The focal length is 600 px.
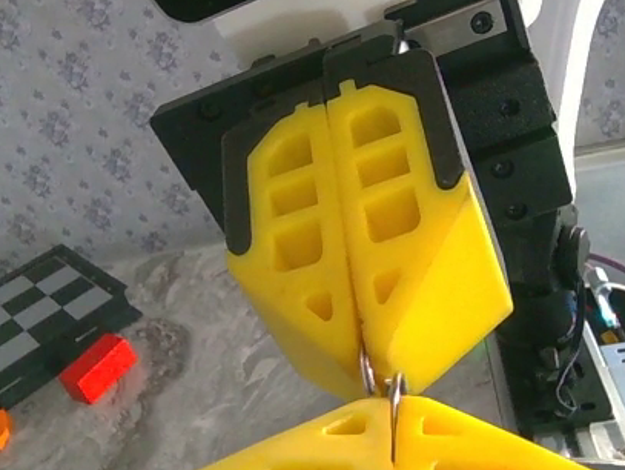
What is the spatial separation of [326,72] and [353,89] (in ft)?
0.034

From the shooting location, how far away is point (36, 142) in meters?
0.816

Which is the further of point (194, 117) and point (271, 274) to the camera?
point (194, 117)

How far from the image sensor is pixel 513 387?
45.9cm

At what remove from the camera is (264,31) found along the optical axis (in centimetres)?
16.2

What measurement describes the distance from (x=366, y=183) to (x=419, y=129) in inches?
0.60

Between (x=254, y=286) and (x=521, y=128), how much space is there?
90 millimetres

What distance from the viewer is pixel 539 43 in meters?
0.413

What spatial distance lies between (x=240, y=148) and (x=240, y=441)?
413 mm

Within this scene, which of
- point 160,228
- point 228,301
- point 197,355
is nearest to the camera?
point 197,355

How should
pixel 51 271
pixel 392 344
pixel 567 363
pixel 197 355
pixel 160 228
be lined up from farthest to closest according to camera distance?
pixel 160 228 → pixel 51 271 → pixel 197 355 → pixel 567 363 → pixel 392 344

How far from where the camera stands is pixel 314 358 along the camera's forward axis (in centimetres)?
11.1

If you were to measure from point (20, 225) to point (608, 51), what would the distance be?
0.814 m

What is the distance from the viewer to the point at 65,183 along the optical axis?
848mm

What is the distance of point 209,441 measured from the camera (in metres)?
0.512

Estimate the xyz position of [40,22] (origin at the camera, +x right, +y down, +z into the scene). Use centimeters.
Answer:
(-31.5, -24.9, 72.8)

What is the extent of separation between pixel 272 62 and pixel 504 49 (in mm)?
61

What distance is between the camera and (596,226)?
0.599 meters

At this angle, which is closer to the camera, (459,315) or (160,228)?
(459,315)

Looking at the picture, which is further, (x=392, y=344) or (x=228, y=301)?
(x=228, y=301)

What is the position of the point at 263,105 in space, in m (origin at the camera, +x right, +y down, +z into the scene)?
(-0.012, -0.032, 0.150)

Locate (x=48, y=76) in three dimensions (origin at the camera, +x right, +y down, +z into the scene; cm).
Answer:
(-32.0, -19.5, 76.4)

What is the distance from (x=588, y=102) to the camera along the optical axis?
704 mm
